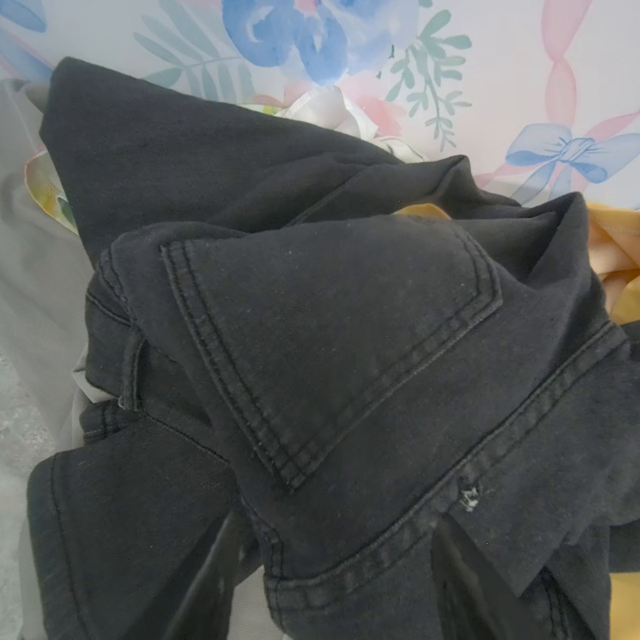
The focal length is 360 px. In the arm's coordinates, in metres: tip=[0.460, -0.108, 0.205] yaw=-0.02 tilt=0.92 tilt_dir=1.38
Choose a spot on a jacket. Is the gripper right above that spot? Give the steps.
Jacket: pixel (330, 332)
Spot straight below the gripper: (307, 527)
Offset right in the picture ≈ 0.005 m
Offset up in the picture ≈ 0.063 m
Picture right, in the arm's axes = (cos(yaw), sin(yaw)) = (cos(-0.02), sin(-0.02)) = (1.000, -0.020)
Picture up, in the arm's axes = (-sin(yaw), cos(yaw)) = (0.020, 1.000)
Move = offset right * picture right + offset up * picture up = 0.005 * (1.000, -0.020) + 0.063 * (0.020, 1.000) = (0.006, 0.063) m
Target = tip + move = (0.460, -0.108) + (0.006, 0.063) = (0.466, -0.045) m
Distance to move = sqrt(0.006^2 + 0.063^2) = 0.063 m
Lined up (within 0.02 m)? 0.063 >= 0.02, so no
